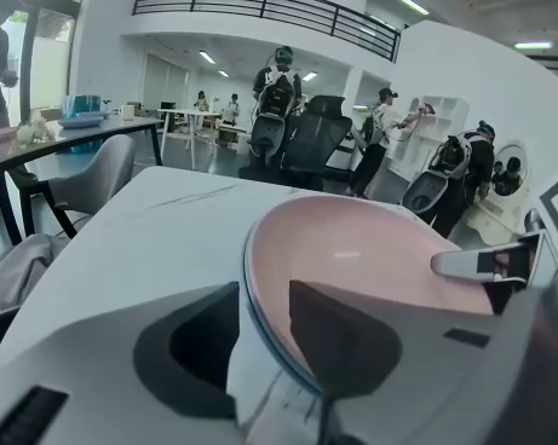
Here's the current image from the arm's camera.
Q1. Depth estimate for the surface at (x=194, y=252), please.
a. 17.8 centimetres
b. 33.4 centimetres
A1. a.

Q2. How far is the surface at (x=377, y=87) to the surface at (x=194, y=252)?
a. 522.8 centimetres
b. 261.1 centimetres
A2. a.

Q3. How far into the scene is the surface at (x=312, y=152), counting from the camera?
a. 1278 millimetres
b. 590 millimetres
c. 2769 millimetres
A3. a.

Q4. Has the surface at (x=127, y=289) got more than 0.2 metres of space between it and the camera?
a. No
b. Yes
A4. a.

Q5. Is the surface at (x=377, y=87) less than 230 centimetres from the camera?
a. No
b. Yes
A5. a.

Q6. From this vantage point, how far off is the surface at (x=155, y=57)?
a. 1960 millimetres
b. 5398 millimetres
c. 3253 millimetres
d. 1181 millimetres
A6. c.

